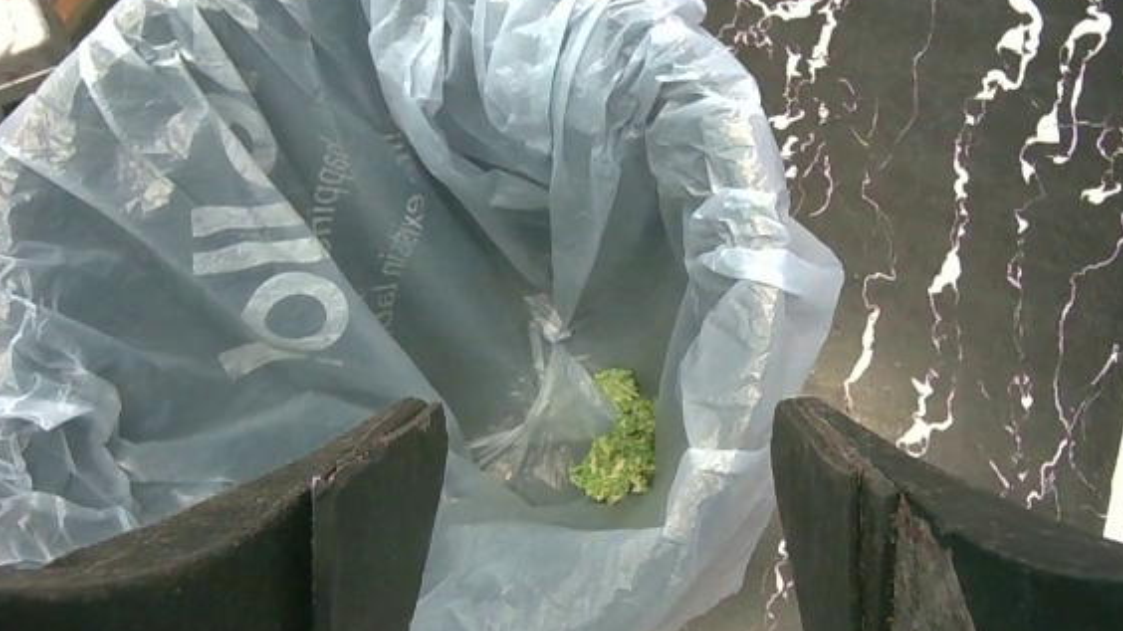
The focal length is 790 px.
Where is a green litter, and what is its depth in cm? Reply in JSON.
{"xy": [616, 468], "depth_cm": 44.1}
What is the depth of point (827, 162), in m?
0.484
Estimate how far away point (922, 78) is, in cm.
48.6
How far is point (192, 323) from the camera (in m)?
0.283
